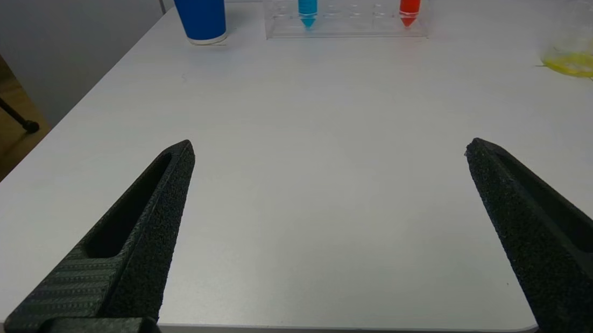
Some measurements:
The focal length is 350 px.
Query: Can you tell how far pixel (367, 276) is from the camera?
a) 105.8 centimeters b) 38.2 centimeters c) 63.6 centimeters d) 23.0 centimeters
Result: d)
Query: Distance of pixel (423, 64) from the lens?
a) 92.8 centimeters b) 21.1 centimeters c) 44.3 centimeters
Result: c)
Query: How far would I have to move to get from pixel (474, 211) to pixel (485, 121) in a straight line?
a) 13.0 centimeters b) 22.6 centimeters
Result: a)
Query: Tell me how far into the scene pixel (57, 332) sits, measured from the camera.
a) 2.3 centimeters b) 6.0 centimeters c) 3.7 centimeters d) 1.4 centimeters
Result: b)
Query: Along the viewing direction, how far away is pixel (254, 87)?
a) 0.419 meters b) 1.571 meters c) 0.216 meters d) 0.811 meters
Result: a)
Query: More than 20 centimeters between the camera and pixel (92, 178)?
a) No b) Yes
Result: b)
